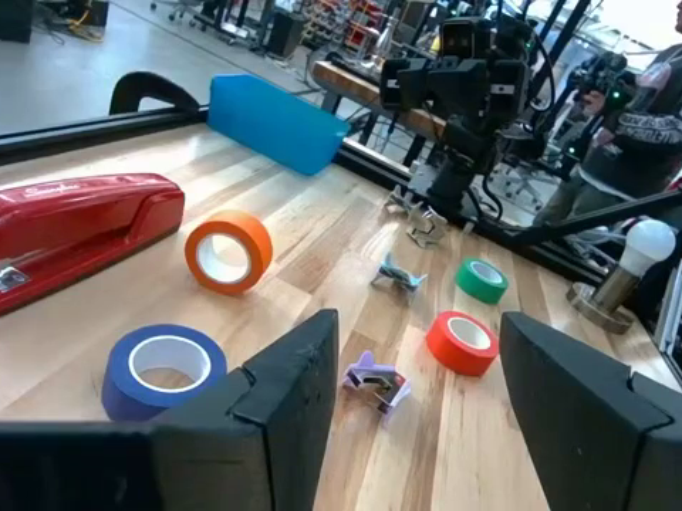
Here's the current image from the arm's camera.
What's the along-axis gap between the gripper tips and the orange roll at pixel column 226, row 276 (centimetres)? Return JSON.
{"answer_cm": 24.3}
Q: lateral offset of the green tape roll at pixel column 482, row 281 from the end effector's fingertips. Use centimetres. Return JSON. Count left as positive.
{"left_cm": -10.9}
How far would the fingers have to move in a straight line to touch the stapler at pixel column 43, row 233 (centimetres)? Return JSON.
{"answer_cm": 26.6}
need to line the fingers up with the orange roll at pixel column 226, row 276, which way, left or right? Return JSON.
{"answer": "left"}
How far ahead, along the approach direction, is the green tape roll at pixel column 482, row 281 from the gripper fingers (centimetres)? Return JSON.
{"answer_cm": 40.5}
